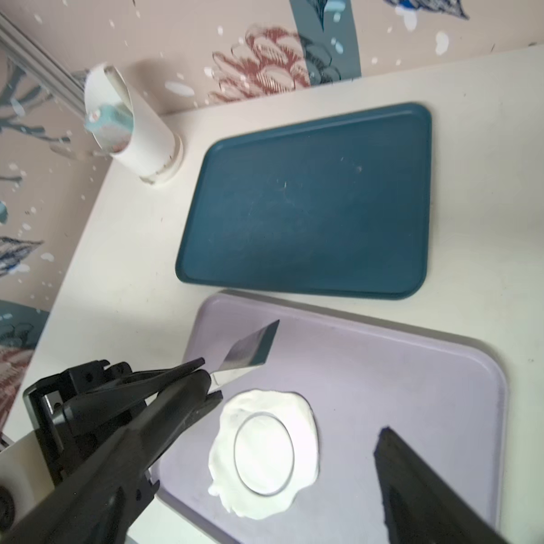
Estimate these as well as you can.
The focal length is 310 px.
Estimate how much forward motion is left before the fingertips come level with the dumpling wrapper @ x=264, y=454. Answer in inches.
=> approx. 6.9in
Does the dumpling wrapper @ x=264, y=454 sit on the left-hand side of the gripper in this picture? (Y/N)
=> N
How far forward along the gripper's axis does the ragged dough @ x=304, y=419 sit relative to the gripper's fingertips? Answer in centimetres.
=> approx. 18.7cm
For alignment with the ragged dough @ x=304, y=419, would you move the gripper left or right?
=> right
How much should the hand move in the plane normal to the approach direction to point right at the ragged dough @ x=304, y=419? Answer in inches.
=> right by 2.3in, then down by 8.7in
